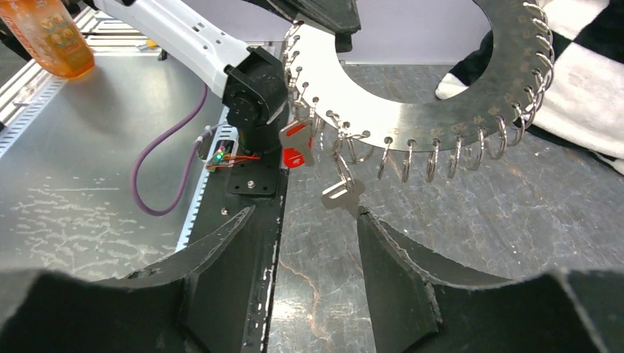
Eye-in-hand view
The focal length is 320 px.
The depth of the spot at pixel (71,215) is 0.433 m.
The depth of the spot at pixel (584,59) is 0.425 m.
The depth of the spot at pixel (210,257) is 0.087 m.
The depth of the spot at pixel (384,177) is 0.462 m.
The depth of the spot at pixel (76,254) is 0.397 m.
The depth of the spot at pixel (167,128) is 0.536 m.
